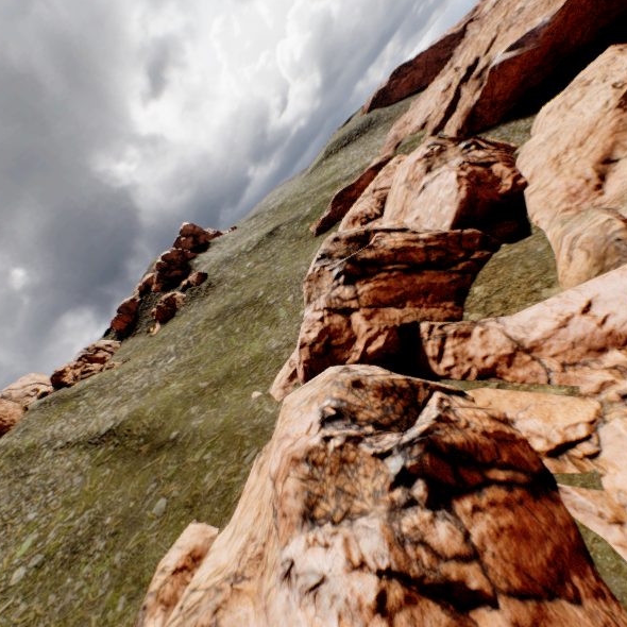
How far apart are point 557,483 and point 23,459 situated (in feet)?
170

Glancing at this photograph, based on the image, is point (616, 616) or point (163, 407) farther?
point (163, 407)

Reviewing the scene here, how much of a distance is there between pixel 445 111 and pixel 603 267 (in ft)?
139

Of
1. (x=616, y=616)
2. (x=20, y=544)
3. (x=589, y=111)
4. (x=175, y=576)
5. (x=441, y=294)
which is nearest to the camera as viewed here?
(x=616, y=616)

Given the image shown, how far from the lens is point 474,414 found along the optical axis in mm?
14481

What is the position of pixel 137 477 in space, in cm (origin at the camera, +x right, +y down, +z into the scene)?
(-1463, 1367, 2775)

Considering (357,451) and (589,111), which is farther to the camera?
(589,111)

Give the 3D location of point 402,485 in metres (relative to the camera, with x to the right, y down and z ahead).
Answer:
(2.88, 5.60, 10.98)

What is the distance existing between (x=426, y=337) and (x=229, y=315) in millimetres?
31912

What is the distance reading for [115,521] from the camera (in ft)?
83.0

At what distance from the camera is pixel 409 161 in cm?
3586

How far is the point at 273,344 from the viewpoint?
109 ft

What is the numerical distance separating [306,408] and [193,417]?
1870 centimetres

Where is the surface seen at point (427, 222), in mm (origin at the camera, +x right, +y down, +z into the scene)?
(10063, -7984, 30378)

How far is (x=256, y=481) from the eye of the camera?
1893cm

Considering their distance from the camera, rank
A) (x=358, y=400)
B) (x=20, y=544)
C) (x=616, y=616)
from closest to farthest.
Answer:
(x=616, y=616), (x=358, y=400), (x=20, y=544)

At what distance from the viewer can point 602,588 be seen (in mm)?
10069

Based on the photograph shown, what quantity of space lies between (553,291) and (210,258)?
6090 cm

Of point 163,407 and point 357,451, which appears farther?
point 163,407

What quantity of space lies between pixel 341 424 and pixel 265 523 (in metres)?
5.76

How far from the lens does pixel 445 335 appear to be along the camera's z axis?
19862mm

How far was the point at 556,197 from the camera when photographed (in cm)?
2346

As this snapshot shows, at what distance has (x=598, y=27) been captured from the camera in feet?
127
